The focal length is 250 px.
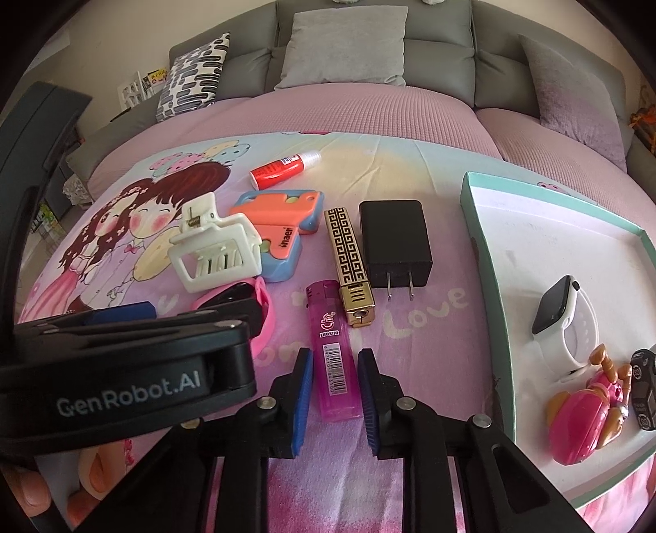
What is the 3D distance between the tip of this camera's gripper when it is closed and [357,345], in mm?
14

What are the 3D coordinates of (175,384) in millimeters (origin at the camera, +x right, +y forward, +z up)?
(-35, 45, -21)

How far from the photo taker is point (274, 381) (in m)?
0.095

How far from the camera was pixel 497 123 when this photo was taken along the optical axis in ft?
1.420

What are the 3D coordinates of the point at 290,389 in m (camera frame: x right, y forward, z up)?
(-0.015, 0.087, -0.037)

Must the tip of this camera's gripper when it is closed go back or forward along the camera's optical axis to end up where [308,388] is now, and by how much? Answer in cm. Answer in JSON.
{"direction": "back", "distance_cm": 3.0}

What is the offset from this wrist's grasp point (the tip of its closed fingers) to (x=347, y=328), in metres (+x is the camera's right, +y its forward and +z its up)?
(0.007, 0.005, 0.016)

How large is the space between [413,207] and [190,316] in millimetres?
139

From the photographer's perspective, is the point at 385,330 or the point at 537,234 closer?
the point at 385,330

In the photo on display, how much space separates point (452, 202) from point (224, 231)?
0.590 feet

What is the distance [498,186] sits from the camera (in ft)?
0.538

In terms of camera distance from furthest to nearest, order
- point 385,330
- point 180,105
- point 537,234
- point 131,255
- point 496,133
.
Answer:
1. point 180,105
2. point 496,133
3. point 131,255
4. point 537,234
5. point 385,330

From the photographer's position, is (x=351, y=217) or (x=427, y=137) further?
(x=427, y=137)

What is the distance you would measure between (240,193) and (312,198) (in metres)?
0.094

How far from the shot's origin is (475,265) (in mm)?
151

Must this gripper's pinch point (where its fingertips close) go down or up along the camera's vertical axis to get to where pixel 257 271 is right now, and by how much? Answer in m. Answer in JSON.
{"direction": "up", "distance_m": 0.047}

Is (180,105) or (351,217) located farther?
(180,105)

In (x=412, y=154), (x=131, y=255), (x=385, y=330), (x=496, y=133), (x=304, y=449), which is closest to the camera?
(x=304, y=449)

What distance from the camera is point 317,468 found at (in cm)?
9.6

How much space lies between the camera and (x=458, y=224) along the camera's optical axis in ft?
0.573

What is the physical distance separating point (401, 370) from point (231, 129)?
52.5 cm

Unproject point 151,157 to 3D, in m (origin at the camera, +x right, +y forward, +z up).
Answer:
(-0.394, 0.386, 0.287)

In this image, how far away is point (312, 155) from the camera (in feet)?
0.759

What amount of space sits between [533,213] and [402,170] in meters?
0.135

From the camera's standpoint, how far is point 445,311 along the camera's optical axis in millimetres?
136

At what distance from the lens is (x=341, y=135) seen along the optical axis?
0.954 ft

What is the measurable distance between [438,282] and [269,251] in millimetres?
108
